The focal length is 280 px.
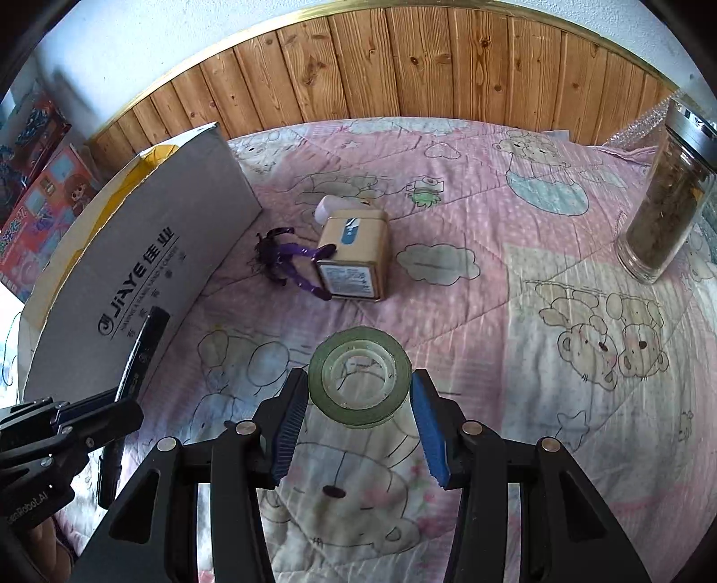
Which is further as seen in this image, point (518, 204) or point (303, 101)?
point (303, 101)

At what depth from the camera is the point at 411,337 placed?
18.4cm

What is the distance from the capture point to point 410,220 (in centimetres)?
24.4

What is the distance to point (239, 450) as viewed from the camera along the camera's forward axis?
6.5 centimetres

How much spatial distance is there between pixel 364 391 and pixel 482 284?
0.12m

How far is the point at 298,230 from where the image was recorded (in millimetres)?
262

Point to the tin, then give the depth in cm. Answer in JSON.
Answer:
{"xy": [354, 260], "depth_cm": 17.3}

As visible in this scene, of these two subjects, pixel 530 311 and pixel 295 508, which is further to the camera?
pixel 530 311

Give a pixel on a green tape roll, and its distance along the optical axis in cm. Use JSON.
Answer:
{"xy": [361, 381], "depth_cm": 17.3}

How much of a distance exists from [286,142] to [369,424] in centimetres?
44.4

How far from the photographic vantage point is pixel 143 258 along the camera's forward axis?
0.555 ft

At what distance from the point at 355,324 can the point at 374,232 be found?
0.215 ft

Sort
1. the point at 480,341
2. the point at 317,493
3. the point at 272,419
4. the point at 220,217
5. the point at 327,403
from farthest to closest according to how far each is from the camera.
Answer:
the point at 220,217 → the point at 480,341 → the point at 317,493 → the point at 327,403 → the point at 272,419

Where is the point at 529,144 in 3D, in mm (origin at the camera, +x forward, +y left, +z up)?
(300, -255, 238)

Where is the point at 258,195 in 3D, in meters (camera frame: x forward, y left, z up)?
(0.311, 0.125, 0.136)

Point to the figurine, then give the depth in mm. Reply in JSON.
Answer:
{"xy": [288, 266], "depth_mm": 205}

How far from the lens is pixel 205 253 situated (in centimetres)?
23.2

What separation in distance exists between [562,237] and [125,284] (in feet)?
1.26

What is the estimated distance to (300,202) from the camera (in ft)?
0.94

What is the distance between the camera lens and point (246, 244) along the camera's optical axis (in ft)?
0.87
